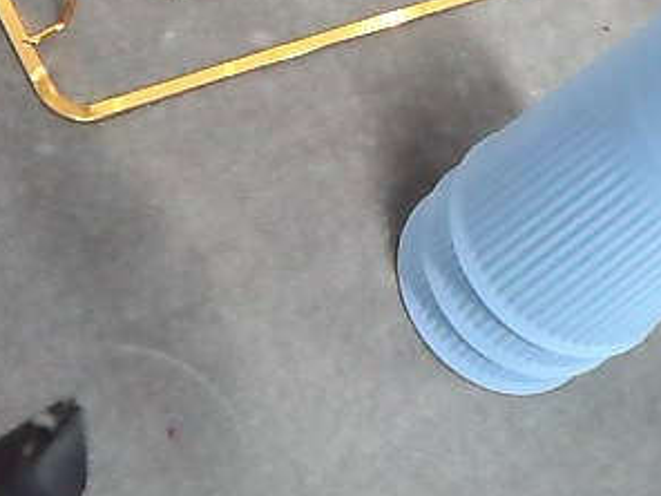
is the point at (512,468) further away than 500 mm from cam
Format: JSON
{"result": false}
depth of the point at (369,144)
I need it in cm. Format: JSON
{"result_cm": 37.3}
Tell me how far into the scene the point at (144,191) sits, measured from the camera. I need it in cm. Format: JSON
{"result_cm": 33.5}
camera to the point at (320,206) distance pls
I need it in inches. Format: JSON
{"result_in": 14.0}
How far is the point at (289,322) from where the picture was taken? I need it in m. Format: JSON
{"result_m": 0.335}
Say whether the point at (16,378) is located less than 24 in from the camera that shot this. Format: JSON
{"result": true}
